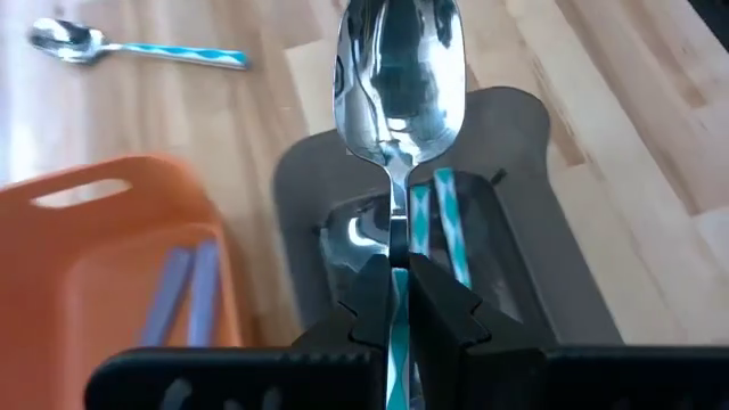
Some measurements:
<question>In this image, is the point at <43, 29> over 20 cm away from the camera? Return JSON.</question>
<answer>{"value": true}</answer>
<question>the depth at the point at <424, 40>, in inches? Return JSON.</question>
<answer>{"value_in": 4.2}</answer>
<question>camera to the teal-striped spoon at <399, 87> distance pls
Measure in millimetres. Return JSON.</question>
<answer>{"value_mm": 106}</answer>
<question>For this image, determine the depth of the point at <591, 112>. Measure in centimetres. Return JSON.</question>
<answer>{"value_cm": 26.2}</answer>
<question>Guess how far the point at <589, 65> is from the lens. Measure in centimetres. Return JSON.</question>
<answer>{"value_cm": 27.4}</answer>
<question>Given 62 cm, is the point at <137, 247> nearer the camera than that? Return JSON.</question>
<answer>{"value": true}</answer>
